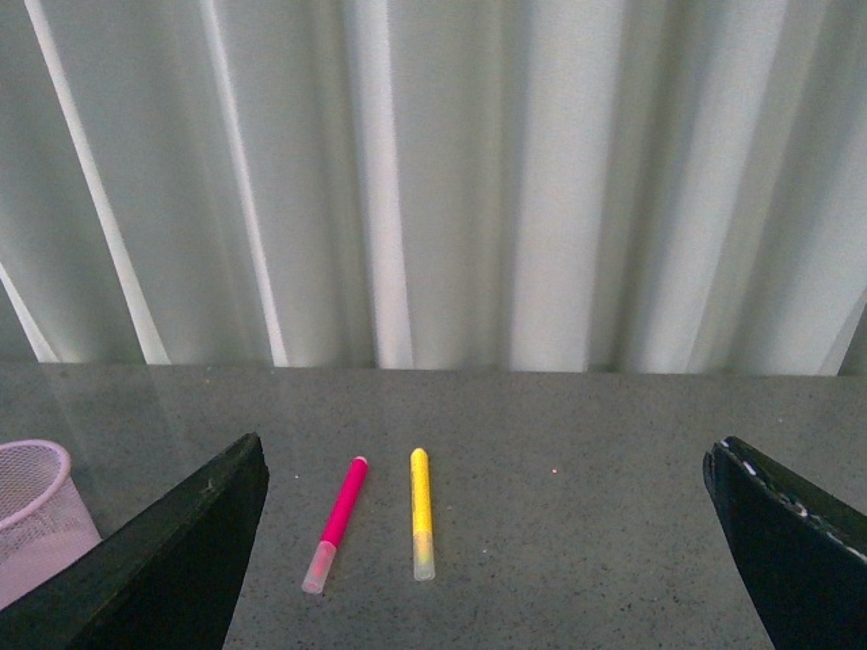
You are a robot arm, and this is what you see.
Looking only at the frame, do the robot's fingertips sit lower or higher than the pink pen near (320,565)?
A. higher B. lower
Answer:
A
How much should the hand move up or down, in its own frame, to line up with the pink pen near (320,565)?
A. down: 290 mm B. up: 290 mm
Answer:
A
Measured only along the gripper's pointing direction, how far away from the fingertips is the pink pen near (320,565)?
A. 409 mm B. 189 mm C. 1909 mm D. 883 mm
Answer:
B
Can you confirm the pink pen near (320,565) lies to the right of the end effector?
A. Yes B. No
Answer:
B
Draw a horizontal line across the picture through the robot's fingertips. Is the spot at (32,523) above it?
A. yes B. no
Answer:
B
